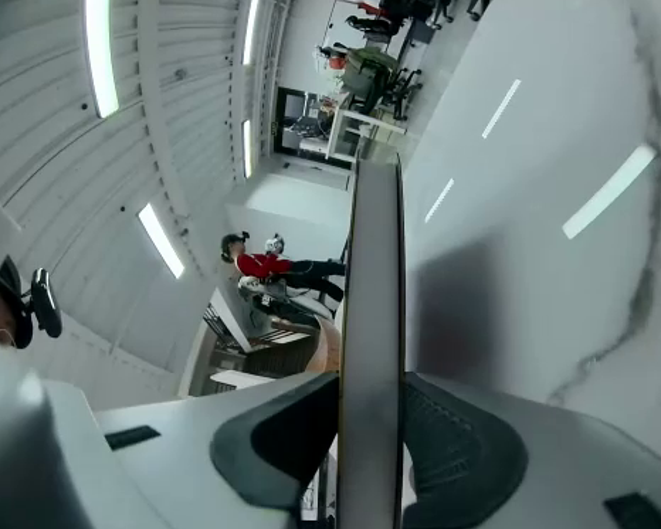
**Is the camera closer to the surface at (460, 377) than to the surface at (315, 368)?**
yes

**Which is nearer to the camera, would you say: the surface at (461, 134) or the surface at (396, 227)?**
the surface at (396, 227)

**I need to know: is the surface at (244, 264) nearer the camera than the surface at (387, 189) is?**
no

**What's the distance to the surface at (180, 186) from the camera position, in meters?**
around 2.785 meters

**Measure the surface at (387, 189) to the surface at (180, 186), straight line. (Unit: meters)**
around 3.623 meters

